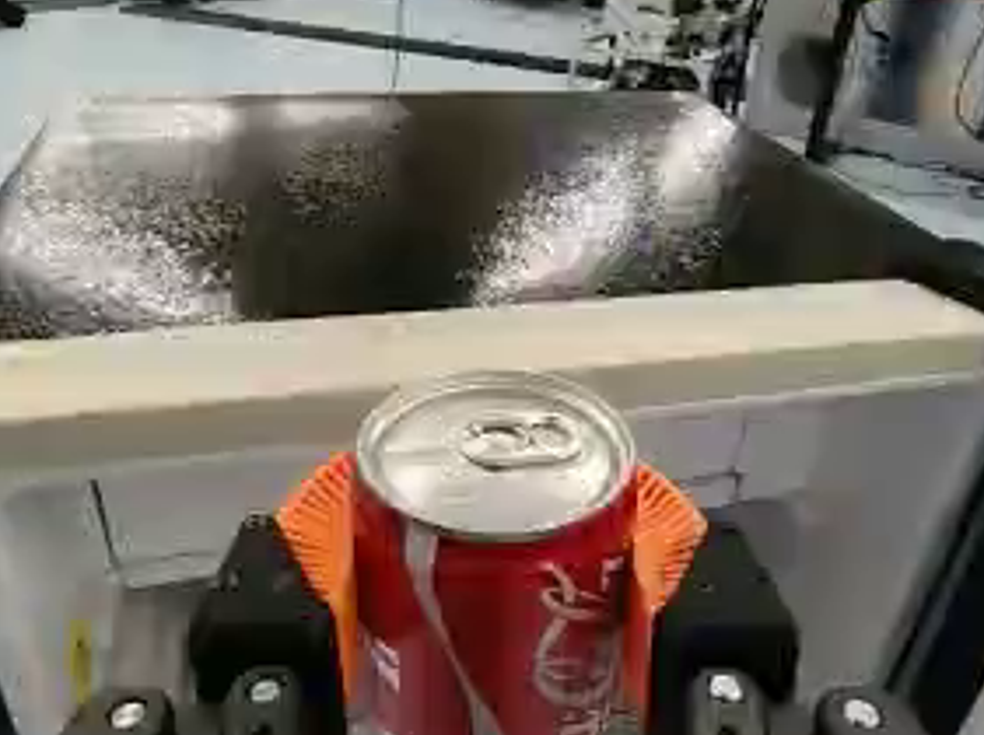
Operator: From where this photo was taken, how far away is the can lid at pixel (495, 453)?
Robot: About 16.0 centimetres
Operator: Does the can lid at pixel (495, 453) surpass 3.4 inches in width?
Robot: No
